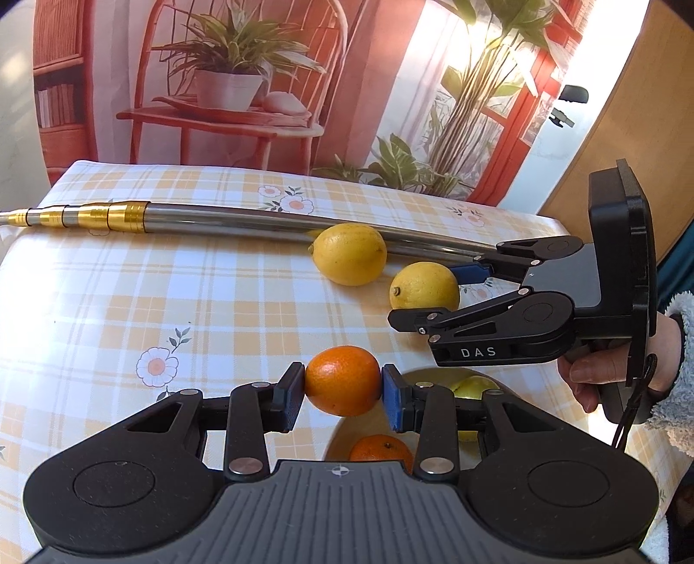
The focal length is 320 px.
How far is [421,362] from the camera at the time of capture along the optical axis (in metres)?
0.259

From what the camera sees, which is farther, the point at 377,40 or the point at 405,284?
the point at 377,40

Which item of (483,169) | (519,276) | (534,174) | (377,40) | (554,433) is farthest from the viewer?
(534,174)

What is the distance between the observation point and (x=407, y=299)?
0.245 metres

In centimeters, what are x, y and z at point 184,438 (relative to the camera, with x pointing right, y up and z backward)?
(-3.8, -3.5, -6.7)

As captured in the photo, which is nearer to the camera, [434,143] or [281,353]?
[281,353]

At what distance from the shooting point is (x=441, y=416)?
8.3cm

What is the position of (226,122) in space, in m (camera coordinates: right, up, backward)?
(-0.241, 0.359, -0.584)

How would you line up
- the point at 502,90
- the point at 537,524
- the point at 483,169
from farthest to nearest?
the point at 483,169 → the point at 502,90 → the point at 537,524

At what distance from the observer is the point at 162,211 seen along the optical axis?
25.7 centimetres

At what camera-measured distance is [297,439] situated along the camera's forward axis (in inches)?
7.61

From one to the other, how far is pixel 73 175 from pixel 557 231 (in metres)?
0.846

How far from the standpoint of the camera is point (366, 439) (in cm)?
17.8

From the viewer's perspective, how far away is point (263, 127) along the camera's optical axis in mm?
606

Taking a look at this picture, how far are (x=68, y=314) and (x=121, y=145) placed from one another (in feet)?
1.937

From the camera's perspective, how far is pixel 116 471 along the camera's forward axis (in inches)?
1.87

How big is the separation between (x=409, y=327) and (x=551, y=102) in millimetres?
740

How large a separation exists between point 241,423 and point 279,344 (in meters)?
0.159

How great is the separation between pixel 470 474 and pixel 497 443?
0.017m

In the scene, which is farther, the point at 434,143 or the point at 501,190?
the point at 501,190

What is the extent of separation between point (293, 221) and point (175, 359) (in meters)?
0.160

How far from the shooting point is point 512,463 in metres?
0.055

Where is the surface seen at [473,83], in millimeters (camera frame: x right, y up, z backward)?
(281, 446, -543)
